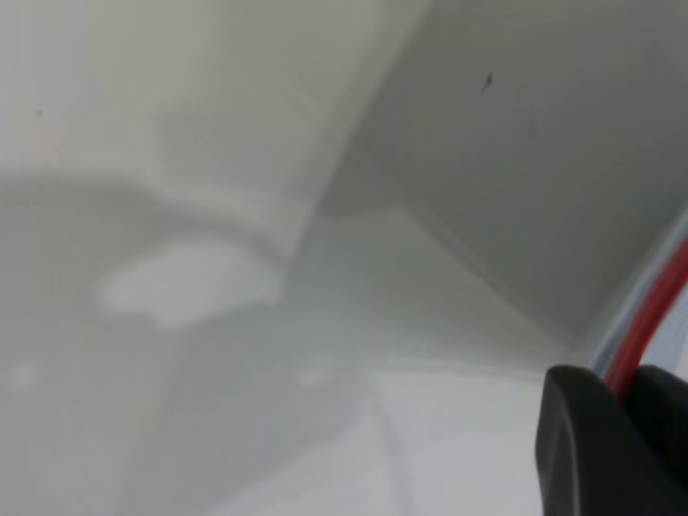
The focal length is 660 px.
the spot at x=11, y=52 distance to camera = 18.8 cm
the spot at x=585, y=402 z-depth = 11.1 cm
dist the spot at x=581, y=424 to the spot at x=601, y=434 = 0.9 cm
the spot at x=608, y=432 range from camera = 9.9 cm
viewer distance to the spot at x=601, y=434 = 9.9 cm
